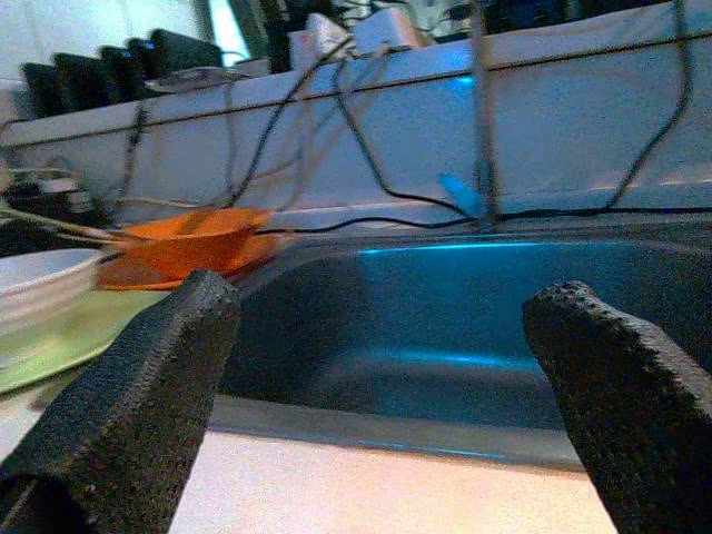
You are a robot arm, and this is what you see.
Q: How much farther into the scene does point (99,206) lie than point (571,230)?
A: about 288 millimeters
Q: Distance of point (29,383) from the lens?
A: about 287 millimeters
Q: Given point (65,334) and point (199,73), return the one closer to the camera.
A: point (65,334)
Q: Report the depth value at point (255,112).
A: about 644 millimeters
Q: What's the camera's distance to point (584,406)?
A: about 82 millimeters
